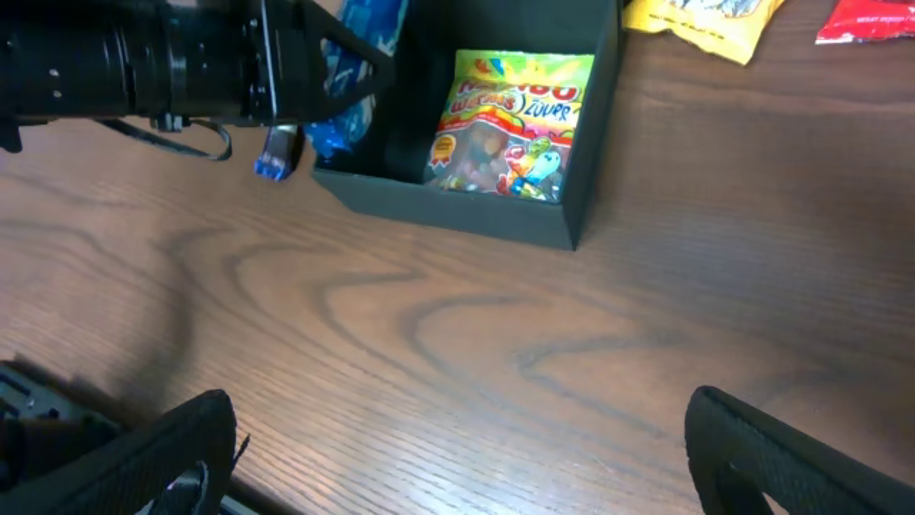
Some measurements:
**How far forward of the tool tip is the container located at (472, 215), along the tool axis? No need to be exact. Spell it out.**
Twenty-five centimetres.

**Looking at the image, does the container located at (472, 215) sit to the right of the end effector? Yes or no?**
Yes.

